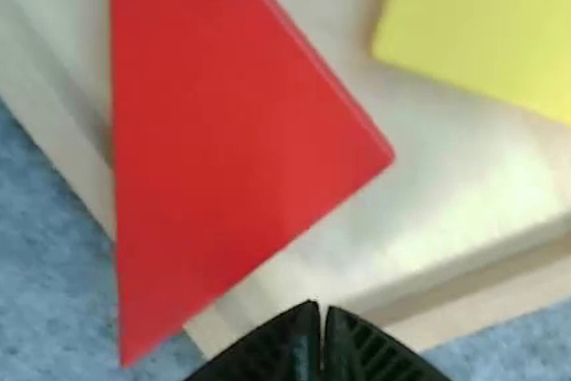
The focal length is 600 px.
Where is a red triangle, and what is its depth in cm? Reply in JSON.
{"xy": [241, 141], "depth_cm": 11.2}
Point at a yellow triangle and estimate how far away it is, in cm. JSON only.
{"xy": [542, 1], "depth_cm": 10.0}
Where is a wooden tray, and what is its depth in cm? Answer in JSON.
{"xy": [503, 214], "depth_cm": 12.2}
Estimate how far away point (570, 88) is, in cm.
10.6
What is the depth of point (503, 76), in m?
0.105
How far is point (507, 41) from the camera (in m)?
0.103
